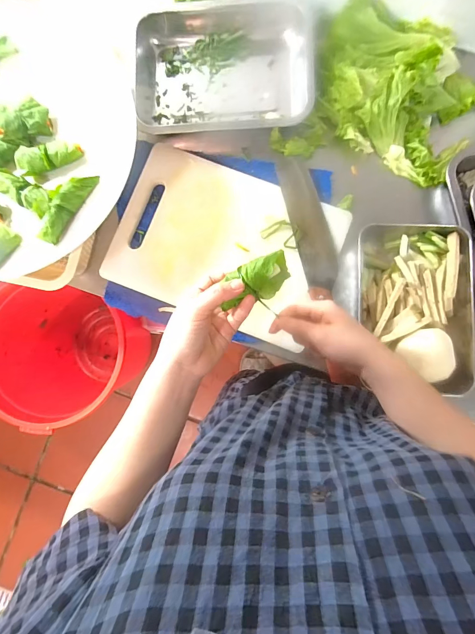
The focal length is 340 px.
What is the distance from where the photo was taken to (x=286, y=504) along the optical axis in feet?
0.688

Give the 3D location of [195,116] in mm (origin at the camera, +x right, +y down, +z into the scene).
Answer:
(-65, -310, 524)

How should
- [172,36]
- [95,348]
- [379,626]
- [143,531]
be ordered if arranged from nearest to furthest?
[379,626]
[143,531]
[172,36]
[95,348]

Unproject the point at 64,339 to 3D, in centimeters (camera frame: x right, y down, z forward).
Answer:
(-65.7, 8.5, 131.4)

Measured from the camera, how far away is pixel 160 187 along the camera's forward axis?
1.668 feet

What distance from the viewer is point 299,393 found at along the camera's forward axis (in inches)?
13.86

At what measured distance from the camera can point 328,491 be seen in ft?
0.699

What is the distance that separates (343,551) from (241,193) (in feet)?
1.450

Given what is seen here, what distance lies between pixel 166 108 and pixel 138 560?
575 mm

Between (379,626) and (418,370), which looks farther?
(418,370)

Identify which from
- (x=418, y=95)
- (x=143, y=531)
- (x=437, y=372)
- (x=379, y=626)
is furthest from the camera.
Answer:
(x=418, y=95)

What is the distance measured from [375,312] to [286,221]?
0.577 feet

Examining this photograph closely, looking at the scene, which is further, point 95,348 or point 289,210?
point 95,348

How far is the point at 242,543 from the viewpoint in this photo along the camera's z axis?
0.619 feet

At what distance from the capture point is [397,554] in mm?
174

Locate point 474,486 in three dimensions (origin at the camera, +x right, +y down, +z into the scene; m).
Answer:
(0.135, 0.096, 0.191)

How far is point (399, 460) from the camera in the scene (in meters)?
0.219

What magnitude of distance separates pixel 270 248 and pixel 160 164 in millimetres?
207

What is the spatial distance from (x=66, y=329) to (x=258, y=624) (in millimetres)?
1328

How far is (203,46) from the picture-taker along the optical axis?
20.75 inches

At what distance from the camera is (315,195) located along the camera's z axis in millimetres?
482

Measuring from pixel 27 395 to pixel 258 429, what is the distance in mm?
1040

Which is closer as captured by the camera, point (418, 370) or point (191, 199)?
point (418, 370)
